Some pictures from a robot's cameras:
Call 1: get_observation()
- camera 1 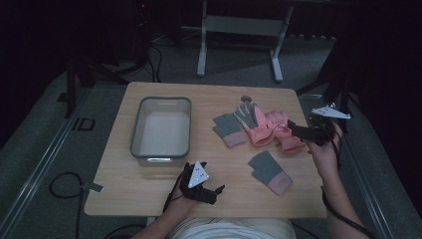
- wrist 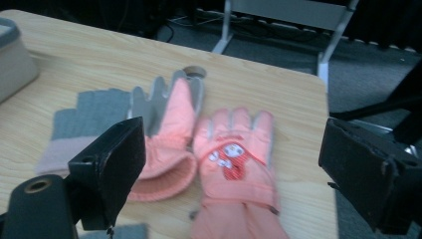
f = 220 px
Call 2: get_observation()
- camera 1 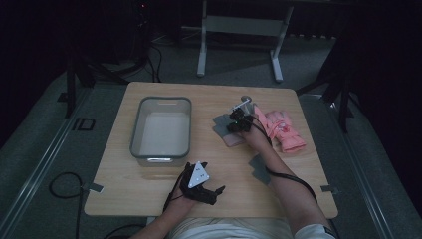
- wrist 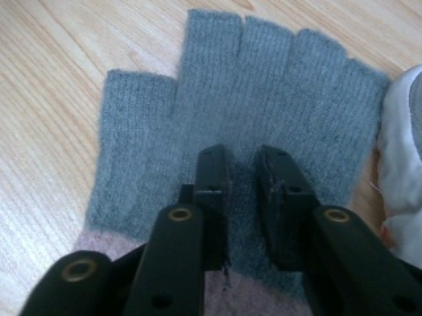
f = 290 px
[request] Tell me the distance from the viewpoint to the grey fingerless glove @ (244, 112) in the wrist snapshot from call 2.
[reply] Approximately 0.10 metres
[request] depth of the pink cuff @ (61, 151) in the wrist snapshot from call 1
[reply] Approximately 0.27 metres
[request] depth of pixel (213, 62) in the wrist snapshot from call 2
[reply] Approximately 0.10 metres
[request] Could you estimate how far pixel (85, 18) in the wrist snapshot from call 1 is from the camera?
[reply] Approximately 1.40 metres
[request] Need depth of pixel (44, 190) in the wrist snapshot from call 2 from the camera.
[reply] Approximately 0.11 metres
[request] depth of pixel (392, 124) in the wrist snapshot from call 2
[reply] Approximately 0.09 metres
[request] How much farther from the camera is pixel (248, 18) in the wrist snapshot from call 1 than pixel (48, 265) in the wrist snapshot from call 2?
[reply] 1.85 metres
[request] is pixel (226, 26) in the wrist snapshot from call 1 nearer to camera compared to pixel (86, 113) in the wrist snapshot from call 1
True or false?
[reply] False
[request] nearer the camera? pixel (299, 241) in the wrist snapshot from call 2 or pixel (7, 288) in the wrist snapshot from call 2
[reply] Pixel (299, 241) in the wrist snapshot from call 2
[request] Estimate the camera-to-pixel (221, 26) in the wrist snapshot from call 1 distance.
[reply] Approximately 1.85 metres
